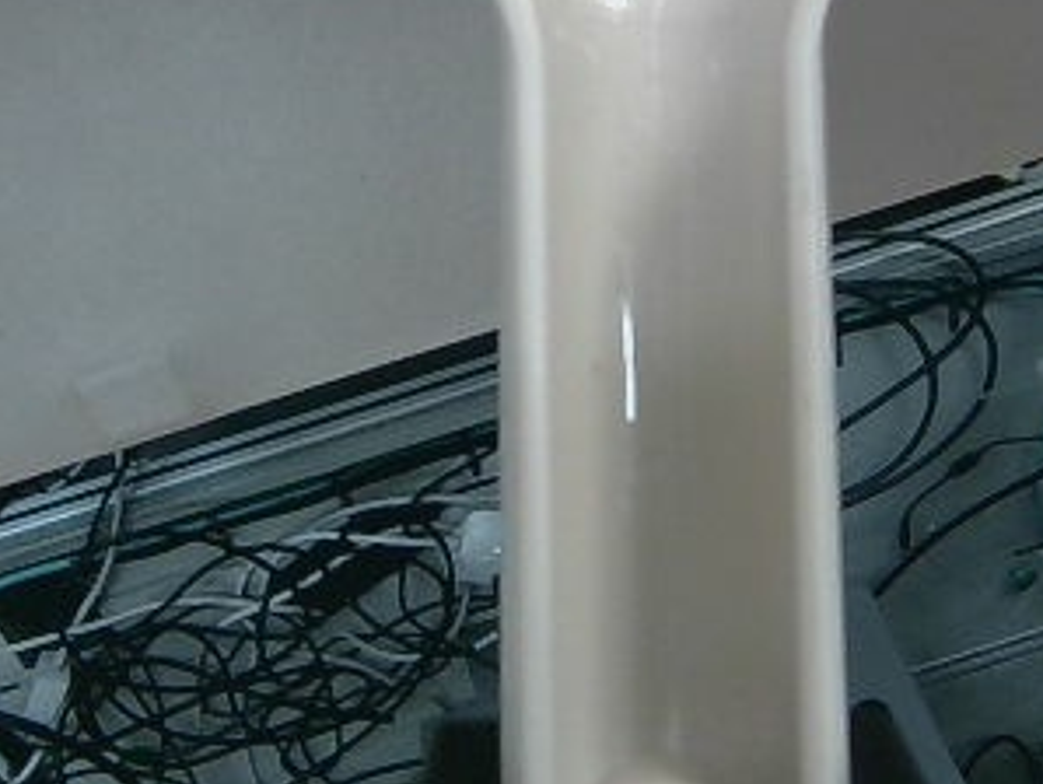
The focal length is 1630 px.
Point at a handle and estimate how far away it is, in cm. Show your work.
Position in the image: (673, 565)
Opposite edges: (509, 499), (835, 492)
Span in the image = √((835 - 509)² + (499 - 492)²) = 326 px
Real span ≈ 2.8 cm
Distance from the camera = focal length × real span / span in the image = 1630 × 2.8 / 326 = 14.0 cm
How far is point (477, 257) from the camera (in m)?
0.504
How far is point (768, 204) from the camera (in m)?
0.145
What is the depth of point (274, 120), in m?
0.465
